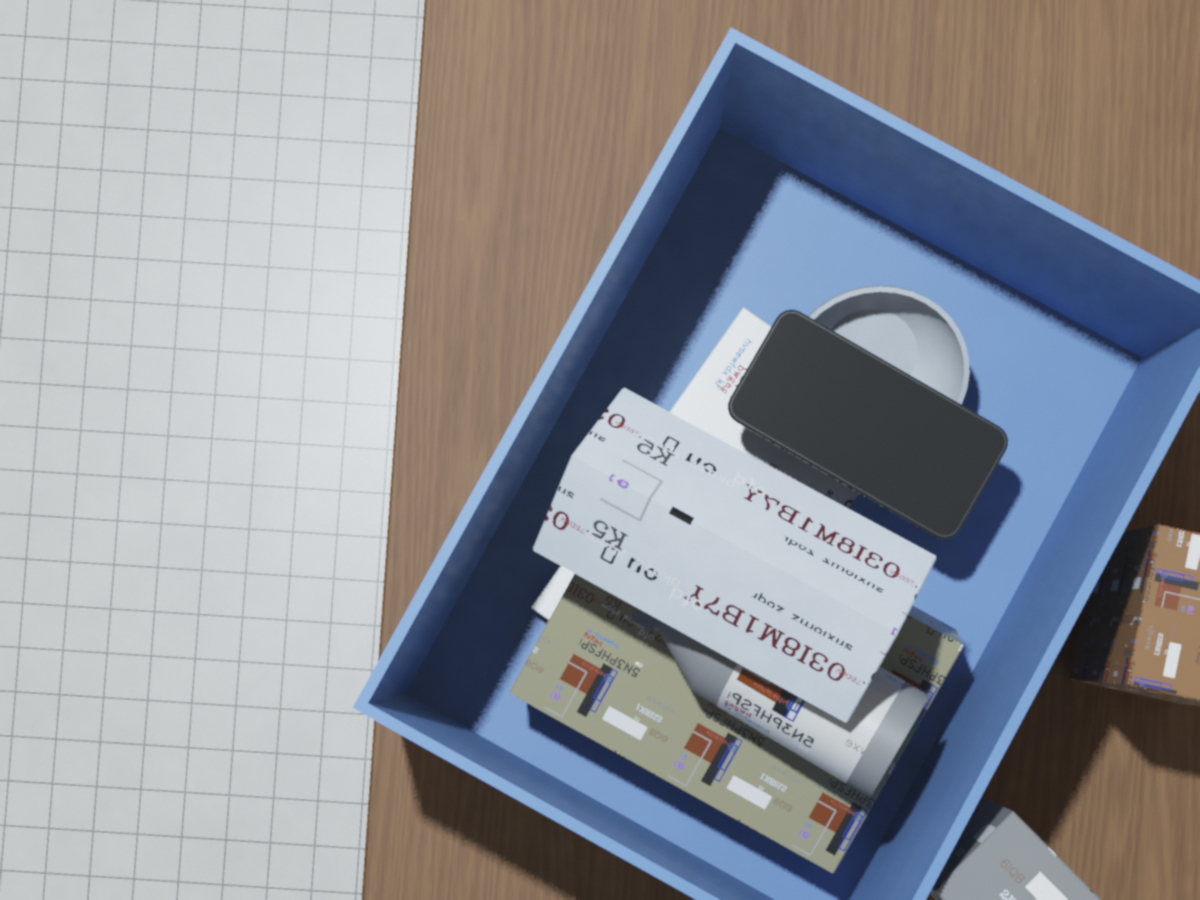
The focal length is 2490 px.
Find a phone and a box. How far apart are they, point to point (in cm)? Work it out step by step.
Phone: pixel (867, 424), depth ≈ 140.0 cm
Box: pixel (733, 553), depth ≈ 126.7 cm
Offset in the image plane ≈ 10.6 cm
Depth offset = 140.0 - 126.7 = 13.3 cm
Distance = √(offset in the image plane² + depth offset²) = √(10.6² + 13.3²) = 17.0 cm
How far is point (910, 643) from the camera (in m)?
1.38
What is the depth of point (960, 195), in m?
1.34
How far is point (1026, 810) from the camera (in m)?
1.47
